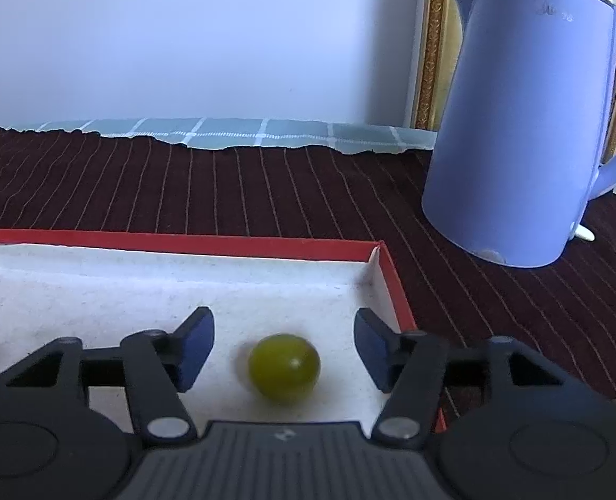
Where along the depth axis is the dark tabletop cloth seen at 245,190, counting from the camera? roughly 359 mm
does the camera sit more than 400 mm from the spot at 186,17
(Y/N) Y
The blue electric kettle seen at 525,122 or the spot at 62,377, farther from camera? the blue electric kettle seen at 525,122
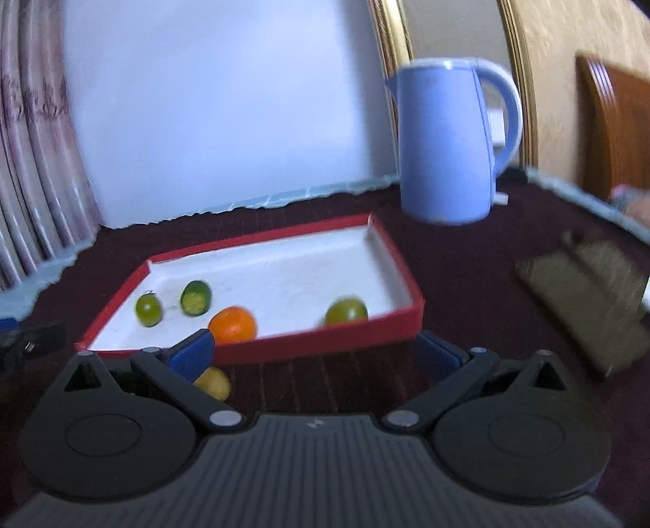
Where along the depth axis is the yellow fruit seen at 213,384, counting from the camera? roughly 196 mm
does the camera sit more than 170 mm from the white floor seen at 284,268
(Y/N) Y
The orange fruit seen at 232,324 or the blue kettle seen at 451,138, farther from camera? the blue kettle
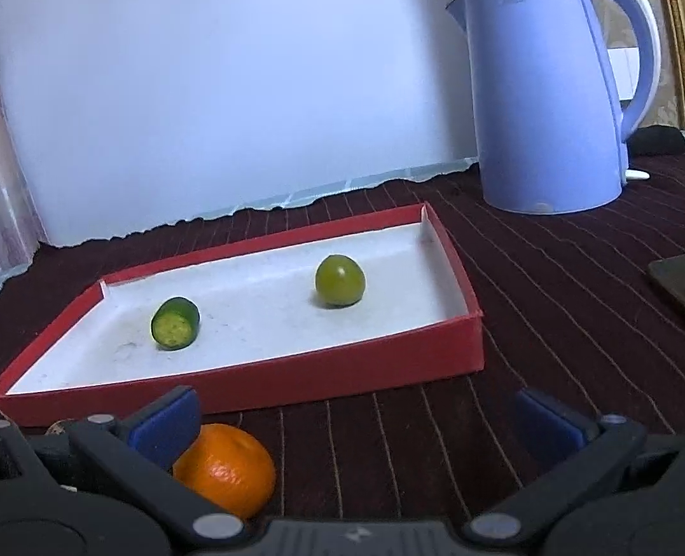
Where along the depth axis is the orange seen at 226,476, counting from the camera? roughly 165 mm
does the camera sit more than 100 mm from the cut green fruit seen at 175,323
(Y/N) Y
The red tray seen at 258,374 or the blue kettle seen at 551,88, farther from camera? the blue kettle
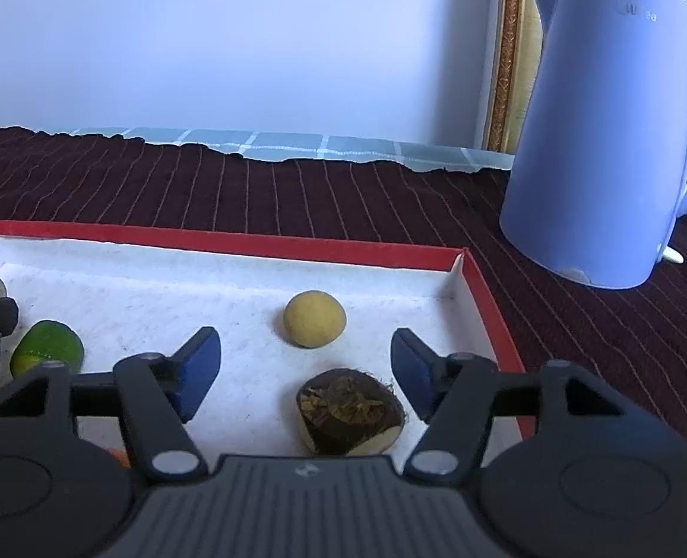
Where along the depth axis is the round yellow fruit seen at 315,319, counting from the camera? roughly 214 mm
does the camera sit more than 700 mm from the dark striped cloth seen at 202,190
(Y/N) N
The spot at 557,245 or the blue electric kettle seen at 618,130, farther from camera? the spot at 557,245
